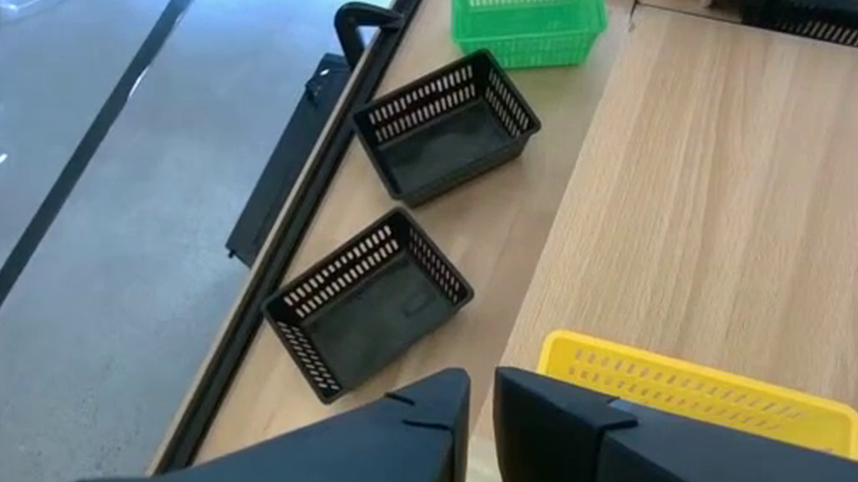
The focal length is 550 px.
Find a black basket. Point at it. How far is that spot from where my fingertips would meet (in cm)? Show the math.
Where the fingertips would meet: at (482, 399), depth ≈ 11.0 cm
Black basket: at (451, 126), depth ≈ 59.2 cm
Ahead = object depth − fingertip depth = 59.2 − 11.0 = 48.2 cm
Right of the fingertips ≈ 1.1 cm
Down from the fingertips ≈ -21.0 cm
Distance = √(ahead² + right² + down²) = √(48.2² + 1.1² + (-21.0)²) = 52.6 cm
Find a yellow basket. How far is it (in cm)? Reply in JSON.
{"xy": [726, 399], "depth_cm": 27.7}
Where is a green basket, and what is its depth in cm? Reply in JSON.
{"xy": [512, 17], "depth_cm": 62.5}
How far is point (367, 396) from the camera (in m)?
0.50
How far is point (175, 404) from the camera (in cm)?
138.1
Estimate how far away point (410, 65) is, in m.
0.63
